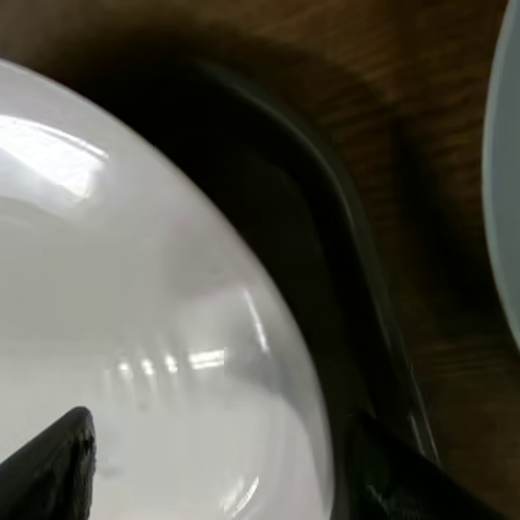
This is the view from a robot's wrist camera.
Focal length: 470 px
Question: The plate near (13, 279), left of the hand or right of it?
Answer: left

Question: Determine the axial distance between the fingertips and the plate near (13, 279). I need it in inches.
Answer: 1.9 in

